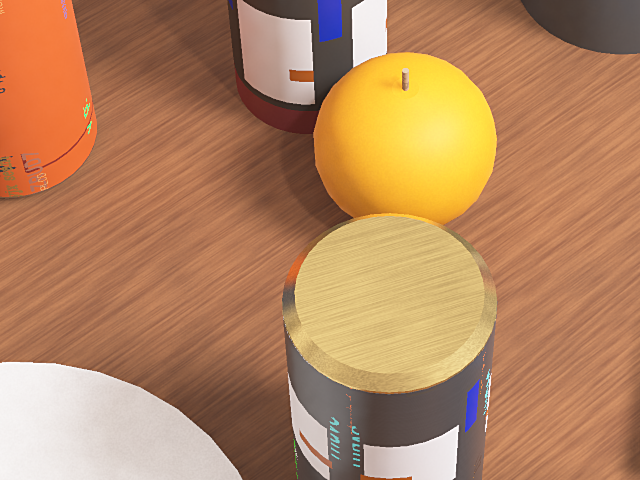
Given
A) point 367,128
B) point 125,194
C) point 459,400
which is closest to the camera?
point 459,400

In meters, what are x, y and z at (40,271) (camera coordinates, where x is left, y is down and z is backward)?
(0.110, 0.012, -0.704)

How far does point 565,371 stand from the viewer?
669mm

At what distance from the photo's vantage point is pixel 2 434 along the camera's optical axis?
2.131 feet

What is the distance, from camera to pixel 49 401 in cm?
65.4

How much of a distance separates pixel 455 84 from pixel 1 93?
0.170 metres

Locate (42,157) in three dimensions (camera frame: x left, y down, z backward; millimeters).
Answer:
(109, -33, -705)

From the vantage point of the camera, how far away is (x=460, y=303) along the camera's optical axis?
0.543m

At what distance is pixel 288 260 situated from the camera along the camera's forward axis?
0.703 meters

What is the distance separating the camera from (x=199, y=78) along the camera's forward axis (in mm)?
759

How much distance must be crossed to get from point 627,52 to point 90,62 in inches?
9.02

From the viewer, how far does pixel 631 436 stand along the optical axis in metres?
0.652

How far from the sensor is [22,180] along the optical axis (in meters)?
0.712

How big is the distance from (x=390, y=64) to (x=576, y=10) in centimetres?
11.0

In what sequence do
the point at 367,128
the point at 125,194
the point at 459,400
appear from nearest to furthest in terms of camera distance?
the point at 459,400 → the point at 367,128 → the point at 125,194

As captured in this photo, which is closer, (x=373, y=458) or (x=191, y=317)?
(x=373, y=458)

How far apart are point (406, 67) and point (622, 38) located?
0.123 meters

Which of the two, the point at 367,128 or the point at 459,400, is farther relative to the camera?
the point at 367,128

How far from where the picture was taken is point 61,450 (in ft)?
2.121

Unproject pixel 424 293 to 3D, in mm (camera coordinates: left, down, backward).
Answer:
(-32, 16, -545)

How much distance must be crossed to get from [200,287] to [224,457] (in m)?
0.086

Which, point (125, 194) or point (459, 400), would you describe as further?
point (125, 194)
